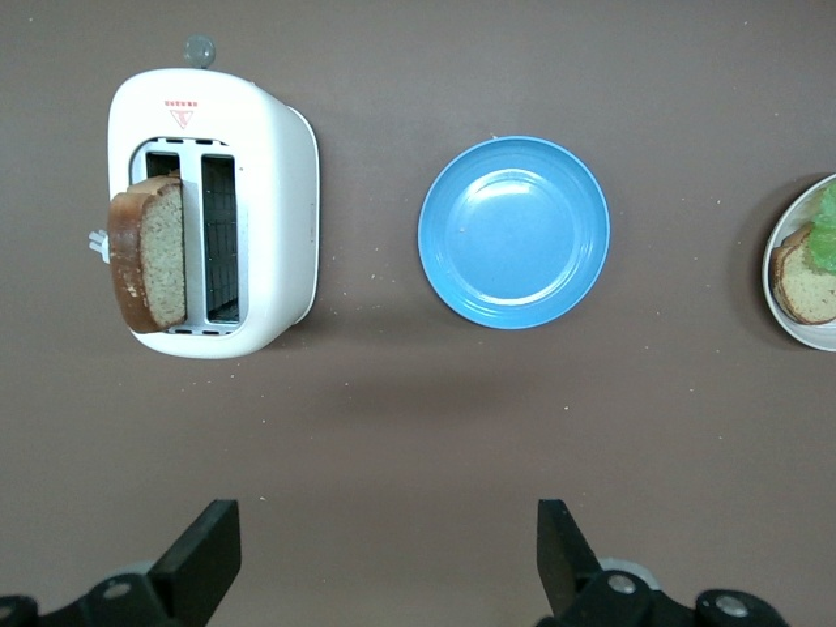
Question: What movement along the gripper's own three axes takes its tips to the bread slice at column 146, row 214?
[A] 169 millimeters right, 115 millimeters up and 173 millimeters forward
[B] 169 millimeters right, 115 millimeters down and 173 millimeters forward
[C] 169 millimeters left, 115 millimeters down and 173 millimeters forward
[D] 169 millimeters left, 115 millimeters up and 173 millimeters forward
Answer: [D] 169 millimeters left, 115 millimeters up and 173 millimeters forward

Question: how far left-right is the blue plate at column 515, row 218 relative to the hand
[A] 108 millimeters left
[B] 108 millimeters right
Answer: [B] 108 millimeters right

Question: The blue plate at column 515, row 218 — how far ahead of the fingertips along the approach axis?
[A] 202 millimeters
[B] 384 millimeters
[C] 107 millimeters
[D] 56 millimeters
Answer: [B] 384 millimeters

